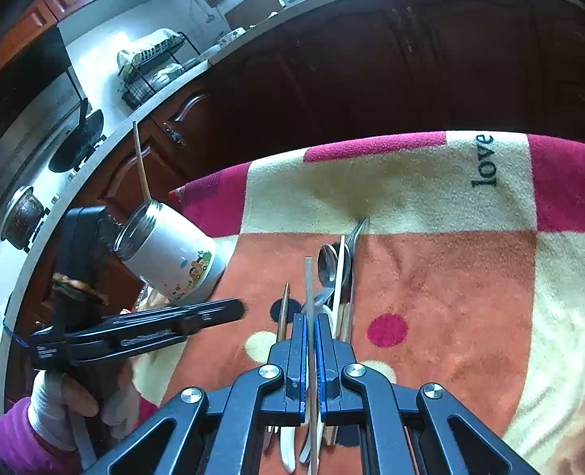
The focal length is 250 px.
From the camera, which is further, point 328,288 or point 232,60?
point 232,60

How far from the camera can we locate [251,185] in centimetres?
33.5

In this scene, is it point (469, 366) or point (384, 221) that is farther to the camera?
point (384, 221)

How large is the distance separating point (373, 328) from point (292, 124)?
3.491ft

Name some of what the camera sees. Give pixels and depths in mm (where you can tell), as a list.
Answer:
- white jar (173, 251): 263 mm
- dish rack (152, 68)
- checked fleece blanket (464, 287): 157 mm
- pale chopstick (309, 287)

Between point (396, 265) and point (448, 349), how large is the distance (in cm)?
8.5

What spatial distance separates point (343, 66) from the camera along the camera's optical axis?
2.365ft

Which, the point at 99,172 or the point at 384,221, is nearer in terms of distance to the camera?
the point at 384,221

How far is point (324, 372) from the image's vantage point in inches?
3.01

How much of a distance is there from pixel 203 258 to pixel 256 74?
3.021ft

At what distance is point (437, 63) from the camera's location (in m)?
0.541

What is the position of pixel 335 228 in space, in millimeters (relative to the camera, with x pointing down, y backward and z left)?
(-9, -259, -45)

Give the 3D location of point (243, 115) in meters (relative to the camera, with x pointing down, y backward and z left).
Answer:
(-0.593, -1.097, 0.239)

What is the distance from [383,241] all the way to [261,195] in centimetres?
17.2

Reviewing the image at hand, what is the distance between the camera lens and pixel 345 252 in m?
0.211

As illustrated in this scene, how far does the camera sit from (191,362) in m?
0.251

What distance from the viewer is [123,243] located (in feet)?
0.791

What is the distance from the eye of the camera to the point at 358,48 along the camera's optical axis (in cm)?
63.4
